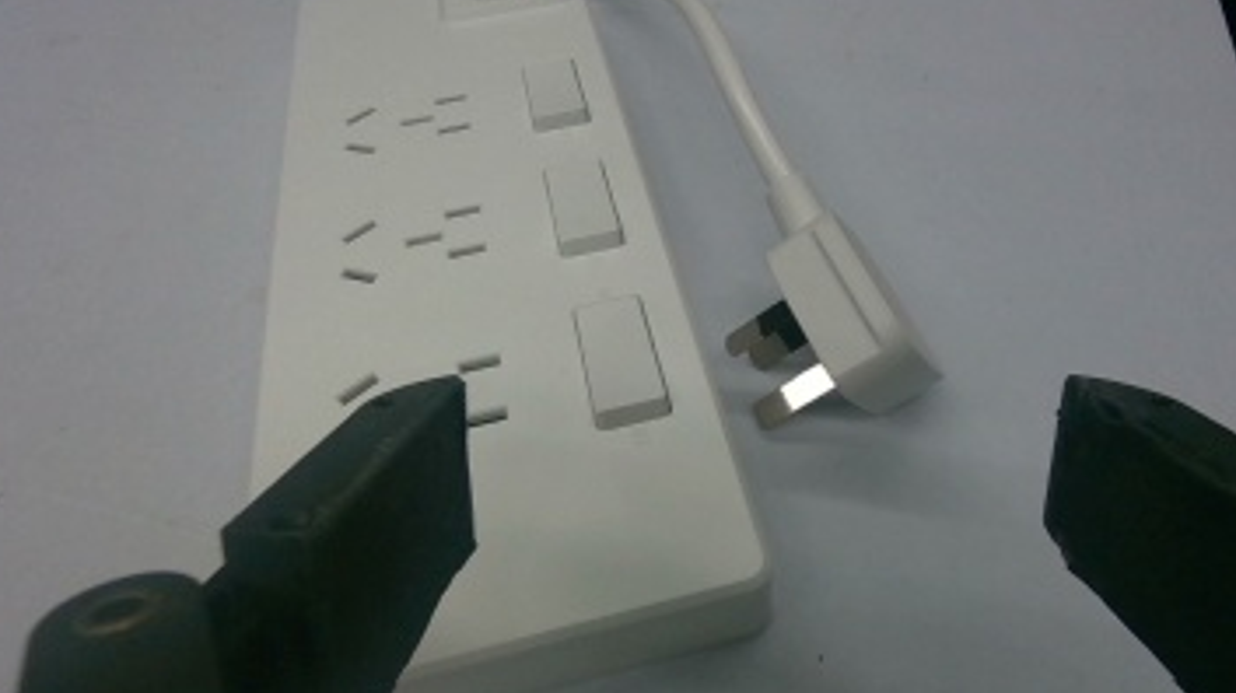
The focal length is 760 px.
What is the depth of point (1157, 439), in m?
0.076
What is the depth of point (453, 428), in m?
0.088
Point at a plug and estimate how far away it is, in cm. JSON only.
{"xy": [835, 313], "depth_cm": 14.2}
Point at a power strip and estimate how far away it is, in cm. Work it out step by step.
Location: (470, 257)
Edges: (259, 400), (673, 269)
Apparent size = sqrt((673 - 259)**2 + (400 - 269)**2) = 434 px
Real size ~ 8.5 cm
Distance = focal length * real size / apparent size = 760 * 8.5 / 434 = 14.9 cm
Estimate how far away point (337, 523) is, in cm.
6.5
